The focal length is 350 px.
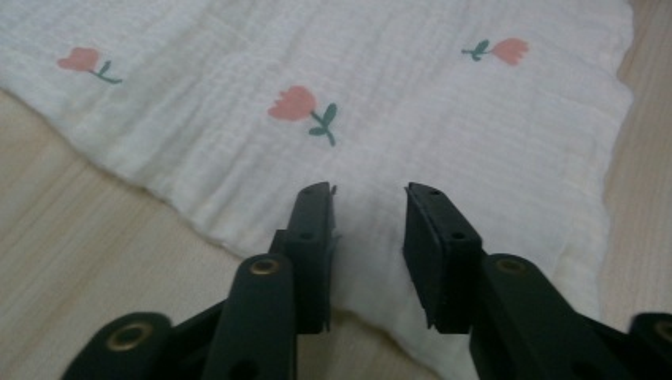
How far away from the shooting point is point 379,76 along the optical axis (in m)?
0.143

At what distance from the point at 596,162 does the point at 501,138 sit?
0.038 metres

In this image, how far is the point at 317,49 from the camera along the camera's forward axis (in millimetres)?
146

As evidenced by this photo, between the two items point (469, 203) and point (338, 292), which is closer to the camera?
point (338, 292)

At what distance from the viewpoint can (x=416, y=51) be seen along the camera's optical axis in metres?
0.151

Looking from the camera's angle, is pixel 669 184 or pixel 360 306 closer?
pixel 360 306

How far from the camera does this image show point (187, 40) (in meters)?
0.143

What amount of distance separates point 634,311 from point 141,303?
0.157 m

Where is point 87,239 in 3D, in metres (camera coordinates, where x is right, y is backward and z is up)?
(-0.079, -0.108, -0.016)

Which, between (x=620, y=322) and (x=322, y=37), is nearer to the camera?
(x=620, y=322)

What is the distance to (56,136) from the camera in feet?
0.397

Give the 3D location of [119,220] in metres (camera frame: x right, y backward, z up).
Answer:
(-0.070, -0.111, -0.010)

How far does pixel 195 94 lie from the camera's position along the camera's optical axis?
133 mm

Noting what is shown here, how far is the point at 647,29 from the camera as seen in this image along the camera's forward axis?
168 mm

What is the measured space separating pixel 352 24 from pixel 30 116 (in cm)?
13.1

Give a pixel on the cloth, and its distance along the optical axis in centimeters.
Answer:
(397, 102), 13.9 centimeters

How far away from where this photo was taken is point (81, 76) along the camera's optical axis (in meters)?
0.132

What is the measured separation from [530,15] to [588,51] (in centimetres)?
3.2
